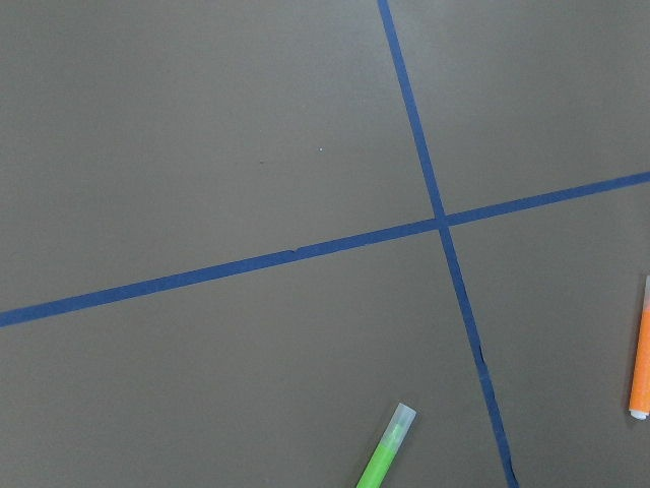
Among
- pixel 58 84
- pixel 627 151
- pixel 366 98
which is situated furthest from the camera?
pixel 627 151

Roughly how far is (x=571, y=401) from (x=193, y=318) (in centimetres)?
33.6

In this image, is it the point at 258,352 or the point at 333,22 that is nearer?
the point at 258,352

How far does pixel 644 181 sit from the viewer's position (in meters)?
0.474

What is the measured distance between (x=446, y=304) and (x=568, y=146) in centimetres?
20.5

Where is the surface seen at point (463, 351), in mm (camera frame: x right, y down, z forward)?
(119, 90, 404)

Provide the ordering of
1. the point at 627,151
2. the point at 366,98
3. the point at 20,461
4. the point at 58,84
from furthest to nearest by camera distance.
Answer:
the point at 627,151, the point at 366,98, the point at 58,84, the point at 20,461

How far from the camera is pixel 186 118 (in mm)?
380

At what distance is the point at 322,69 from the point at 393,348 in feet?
0.811

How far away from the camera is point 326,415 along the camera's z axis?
14.60 inches

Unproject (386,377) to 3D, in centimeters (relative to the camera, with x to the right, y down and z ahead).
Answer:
(5.0, 10.8, 38.5)

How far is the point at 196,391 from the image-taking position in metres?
0.353

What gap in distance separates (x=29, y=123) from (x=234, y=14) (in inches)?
7.29

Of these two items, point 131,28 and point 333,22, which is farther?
point 333,22

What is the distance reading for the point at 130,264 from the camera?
0.355 meters

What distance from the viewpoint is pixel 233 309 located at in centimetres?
36.7

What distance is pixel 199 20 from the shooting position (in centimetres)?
39.5

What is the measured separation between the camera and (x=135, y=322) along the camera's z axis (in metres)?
0.350

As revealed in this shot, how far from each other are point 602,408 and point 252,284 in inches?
13.15

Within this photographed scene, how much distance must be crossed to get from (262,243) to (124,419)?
6.42 inches

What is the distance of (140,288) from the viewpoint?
355 mm

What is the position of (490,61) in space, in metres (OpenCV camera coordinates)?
(0.159, -0.178, 0.454)

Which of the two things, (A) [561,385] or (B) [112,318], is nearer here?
(B) [112,318]
